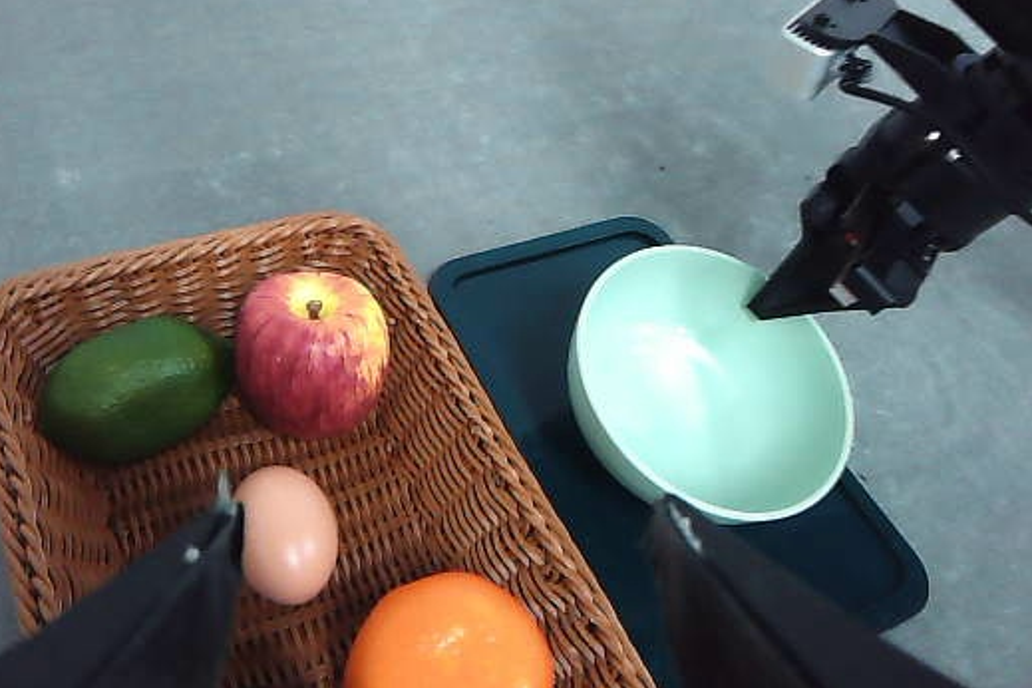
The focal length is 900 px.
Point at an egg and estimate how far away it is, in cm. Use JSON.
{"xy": [293, 527], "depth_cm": 36.5}
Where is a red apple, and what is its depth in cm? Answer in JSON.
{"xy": [309, 325], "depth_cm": 39.0}
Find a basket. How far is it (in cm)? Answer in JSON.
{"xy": [434, 490], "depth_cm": 41.6}
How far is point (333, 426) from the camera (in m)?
0.410
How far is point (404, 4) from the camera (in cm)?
70.0
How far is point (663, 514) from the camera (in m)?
0.122
